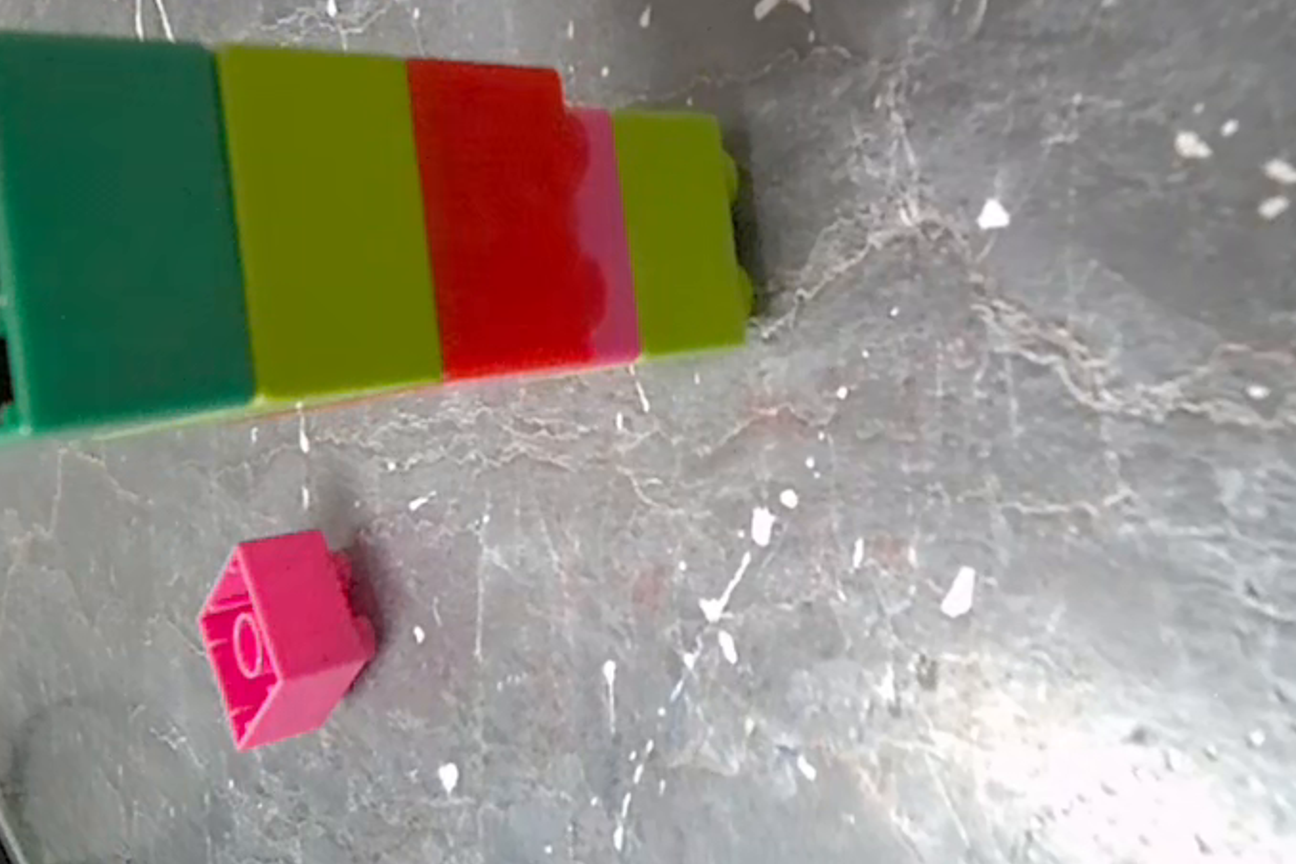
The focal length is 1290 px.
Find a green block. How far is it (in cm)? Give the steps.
Pixel: (314, 113)
Endpoints: (228, 229), (422, 205)
Apparent size = sqrt((422 - 228)^2 + (229 - 205)^2) = 195 px
Real size ≈ 1.9 cm
Distance from the camera = focal length * real size / apparent size = 1290 * 1.9 / 195 = 12.6 cm
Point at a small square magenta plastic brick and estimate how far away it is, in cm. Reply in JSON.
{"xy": [289, 639], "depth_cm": 26.8}
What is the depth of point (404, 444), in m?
0.268
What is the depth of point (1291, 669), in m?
0.135
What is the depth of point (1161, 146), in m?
0.141
